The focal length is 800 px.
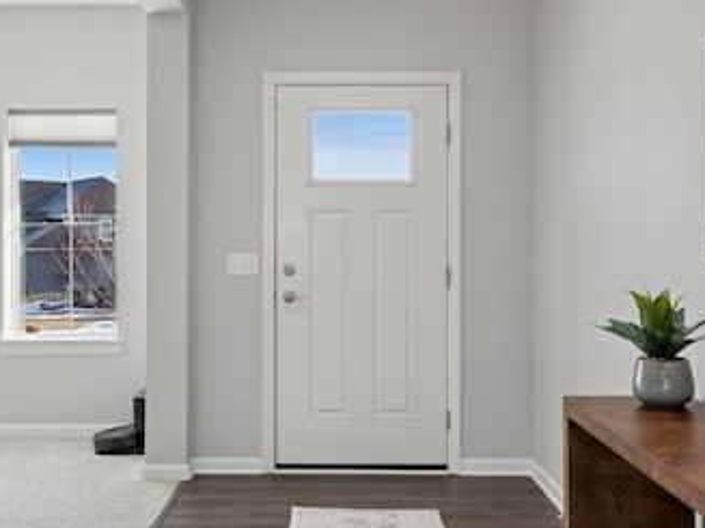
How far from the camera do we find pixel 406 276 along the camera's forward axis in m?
4.09

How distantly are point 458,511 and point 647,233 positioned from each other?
1534 millimetres

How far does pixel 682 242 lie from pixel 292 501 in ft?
6.81

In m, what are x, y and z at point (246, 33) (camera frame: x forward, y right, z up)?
(4.02, -0.54, 1.18)

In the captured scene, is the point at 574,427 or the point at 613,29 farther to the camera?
the point at 613,29

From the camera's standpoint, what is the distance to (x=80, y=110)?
4.81 metres

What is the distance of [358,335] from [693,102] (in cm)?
215

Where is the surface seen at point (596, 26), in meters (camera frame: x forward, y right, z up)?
(3.17, 0.96, 0.93)

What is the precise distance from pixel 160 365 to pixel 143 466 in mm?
566

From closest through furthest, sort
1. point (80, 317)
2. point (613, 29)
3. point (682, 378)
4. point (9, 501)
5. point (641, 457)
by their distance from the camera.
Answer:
1. point (641, 457)
2. point (682, 378)
3. point (613, 29)
4. point (9, 501)
5. point (80, 317)

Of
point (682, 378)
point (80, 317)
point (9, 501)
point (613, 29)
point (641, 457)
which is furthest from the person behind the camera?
point (80, 317)

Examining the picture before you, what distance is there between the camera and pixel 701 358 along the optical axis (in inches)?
91.1

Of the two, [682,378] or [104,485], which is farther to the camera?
[104,485]

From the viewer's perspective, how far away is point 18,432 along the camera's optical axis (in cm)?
480

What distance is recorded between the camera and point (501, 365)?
4.12 metres

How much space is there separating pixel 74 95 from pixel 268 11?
1.48 m

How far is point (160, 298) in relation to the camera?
3908 millimetres

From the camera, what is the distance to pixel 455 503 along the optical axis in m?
3.63

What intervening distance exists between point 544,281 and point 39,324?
3.07 meters

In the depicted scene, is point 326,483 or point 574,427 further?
point 326,483

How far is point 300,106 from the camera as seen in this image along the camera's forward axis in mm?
4038

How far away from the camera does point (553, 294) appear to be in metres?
3.75

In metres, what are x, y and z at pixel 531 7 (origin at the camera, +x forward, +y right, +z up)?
(4.09, 0.91, 1.31)
